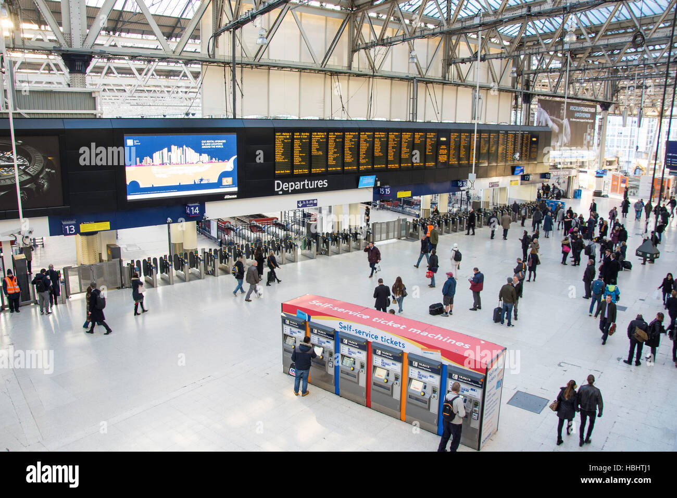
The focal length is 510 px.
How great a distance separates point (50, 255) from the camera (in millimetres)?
20469

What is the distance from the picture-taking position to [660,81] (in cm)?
4369

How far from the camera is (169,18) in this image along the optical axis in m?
19.5

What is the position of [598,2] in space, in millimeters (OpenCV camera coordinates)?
(6929, -6569, 13547)

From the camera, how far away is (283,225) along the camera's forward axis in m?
23.2

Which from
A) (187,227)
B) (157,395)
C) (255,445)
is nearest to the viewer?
(255,445)

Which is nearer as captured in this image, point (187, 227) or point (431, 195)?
point (187, 227)

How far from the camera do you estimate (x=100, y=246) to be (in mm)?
15812

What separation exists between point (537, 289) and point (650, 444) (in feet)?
26.2

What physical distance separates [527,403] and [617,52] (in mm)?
33421

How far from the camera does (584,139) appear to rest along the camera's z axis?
3447cm

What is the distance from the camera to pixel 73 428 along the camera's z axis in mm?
7566

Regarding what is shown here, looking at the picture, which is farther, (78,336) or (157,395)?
(78,336)

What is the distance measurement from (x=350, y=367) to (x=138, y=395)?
142 inches

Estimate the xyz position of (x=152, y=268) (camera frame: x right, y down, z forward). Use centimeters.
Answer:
(-541, 57, 1481)

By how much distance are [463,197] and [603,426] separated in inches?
1044

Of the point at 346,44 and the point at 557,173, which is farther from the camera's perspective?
the point at 557,173

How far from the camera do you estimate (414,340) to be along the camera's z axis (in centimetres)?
747

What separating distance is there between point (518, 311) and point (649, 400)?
4.55m

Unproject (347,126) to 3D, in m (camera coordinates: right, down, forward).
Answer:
(0.30, -4.26, 17.73)

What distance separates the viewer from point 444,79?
2522 cm

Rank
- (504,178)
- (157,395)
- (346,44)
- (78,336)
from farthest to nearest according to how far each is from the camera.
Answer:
(504,178) → (346,44) → (78,336) → (157,395)

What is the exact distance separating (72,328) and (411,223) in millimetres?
14570
